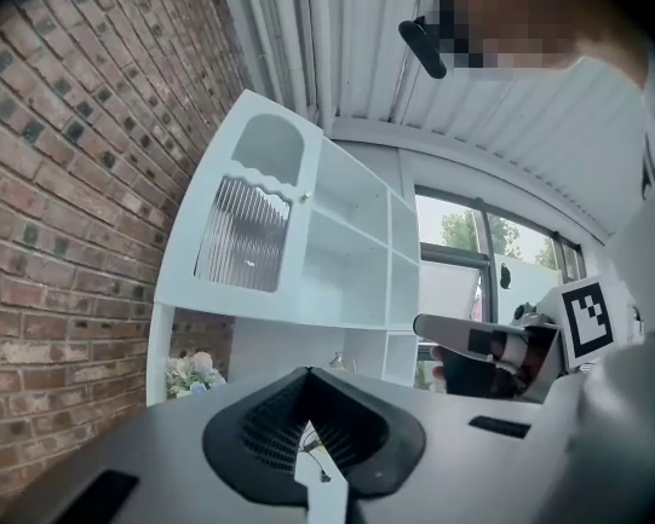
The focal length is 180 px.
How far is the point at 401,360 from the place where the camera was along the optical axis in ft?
2.629

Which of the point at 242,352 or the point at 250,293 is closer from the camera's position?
the point at 250,293

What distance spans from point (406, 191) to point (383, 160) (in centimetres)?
35.7

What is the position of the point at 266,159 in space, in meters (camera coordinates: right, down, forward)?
(-0.160, -0.284, 0.451)

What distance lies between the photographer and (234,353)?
0.956 meters

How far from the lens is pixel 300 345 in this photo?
3.177 feet

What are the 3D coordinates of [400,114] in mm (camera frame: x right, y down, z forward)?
(634, -1269, 1302)

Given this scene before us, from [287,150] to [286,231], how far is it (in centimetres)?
26.1

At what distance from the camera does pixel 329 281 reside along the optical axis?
0.820 m

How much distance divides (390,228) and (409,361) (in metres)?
0.632

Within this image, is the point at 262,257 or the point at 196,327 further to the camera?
the point at 196,327

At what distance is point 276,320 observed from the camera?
1.254ft

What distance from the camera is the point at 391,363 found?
826 millimetres

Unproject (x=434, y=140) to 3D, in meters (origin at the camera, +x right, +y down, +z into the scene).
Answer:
(0.949, -1.079, 1.363)

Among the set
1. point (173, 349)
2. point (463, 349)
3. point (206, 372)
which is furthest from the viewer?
point (173, 349)

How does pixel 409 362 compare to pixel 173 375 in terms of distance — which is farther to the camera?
pixel 409 362

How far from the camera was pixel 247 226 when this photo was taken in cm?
38.9

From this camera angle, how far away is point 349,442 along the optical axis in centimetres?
6.2

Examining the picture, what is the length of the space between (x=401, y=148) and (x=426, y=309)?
1430 mm

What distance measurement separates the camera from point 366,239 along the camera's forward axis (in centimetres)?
67.5

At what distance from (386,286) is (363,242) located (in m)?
0.191

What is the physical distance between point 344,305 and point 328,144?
68.0 cm

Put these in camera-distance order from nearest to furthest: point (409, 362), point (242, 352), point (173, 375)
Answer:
point (173, 375) < point (409, 362) < point (242, 352)
